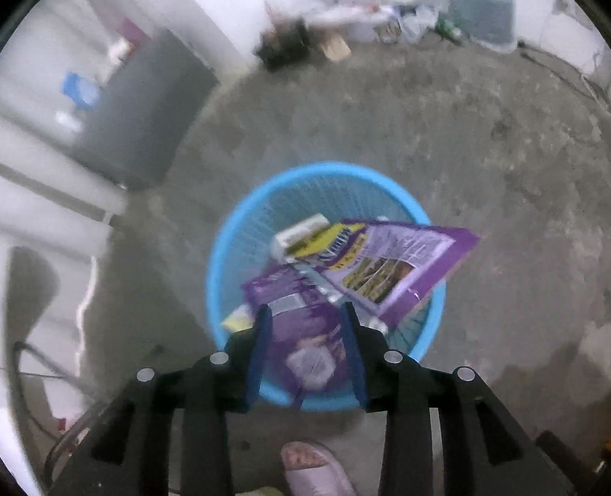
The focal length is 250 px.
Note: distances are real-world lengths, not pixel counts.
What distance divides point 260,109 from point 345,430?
2.883 ft

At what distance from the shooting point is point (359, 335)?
94mm

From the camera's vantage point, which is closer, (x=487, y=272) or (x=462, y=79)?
(x=487, y=272)

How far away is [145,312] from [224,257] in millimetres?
576

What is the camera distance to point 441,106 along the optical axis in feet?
1.544

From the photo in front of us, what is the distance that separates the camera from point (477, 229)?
38.0cm

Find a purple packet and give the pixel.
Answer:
[301, 341]

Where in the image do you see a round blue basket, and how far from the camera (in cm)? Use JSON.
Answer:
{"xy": [222, 246], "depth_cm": 29.8}

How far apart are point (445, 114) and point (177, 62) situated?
0.953 metres

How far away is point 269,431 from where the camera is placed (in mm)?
412

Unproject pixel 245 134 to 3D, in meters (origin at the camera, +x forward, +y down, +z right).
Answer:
(0.679, -0.346, -0.184)

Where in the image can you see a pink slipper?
[313,476]

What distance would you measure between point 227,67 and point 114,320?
120.5 centimetres

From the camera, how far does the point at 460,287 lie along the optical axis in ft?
1.192

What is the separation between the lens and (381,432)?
33.9cm

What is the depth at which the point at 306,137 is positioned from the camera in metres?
0.583

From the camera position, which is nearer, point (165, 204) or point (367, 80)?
point (367, 80)

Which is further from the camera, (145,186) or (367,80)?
(145,186)

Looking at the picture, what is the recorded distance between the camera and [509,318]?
31.0cm

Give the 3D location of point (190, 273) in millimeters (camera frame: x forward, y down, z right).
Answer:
(604, 65, -305)

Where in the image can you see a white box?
(301, 230)

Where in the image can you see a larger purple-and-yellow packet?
(401,265)
